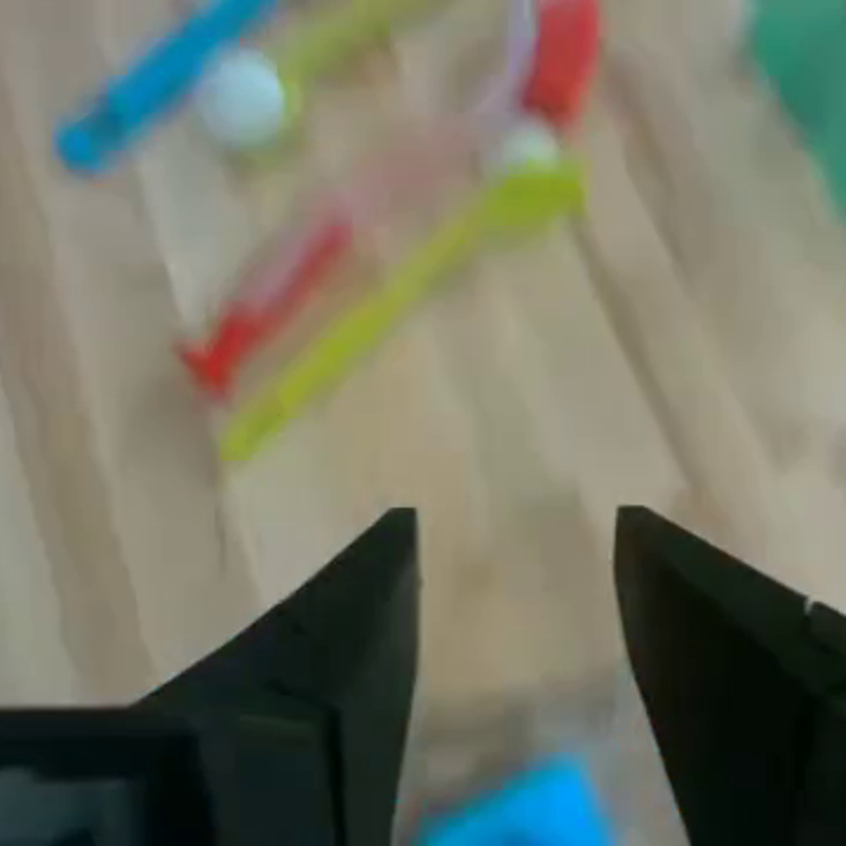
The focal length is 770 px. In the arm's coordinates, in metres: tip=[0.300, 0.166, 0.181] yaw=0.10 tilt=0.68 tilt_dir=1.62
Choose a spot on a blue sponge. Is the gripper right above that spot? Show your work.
Blue sponge: pixel (513, 807)
Where the gripper would land: (470, 631)
Gap right in the image ≈ 0.015 m
Gap up in the image ≈ -0.062 m
Image right, in the arm's axes = (cos(yaw), sin(yaw)) = (cos(0.10), sin(0.10)) = (0.995, 0.100)
Image up, in the arm's axes = (-sin(yaw), cos(yaw)) = (-0.100, 0.995)
Move = gap right × image right + gap up × image up = 0.015 × (0.995, 0.100) + (-0.062) × (-0.100, 0.995) = (0.021, -0.060) m
Goal = tip + move = (0.300, 0.166) + (0.021, -0.060) = (0.321, 0.106) m
Length of the move = √(0.021² + (-0.060)²) = 0.064 m
Lined up (within 0.02 m)? 0.064 ≥ 0.02, so no
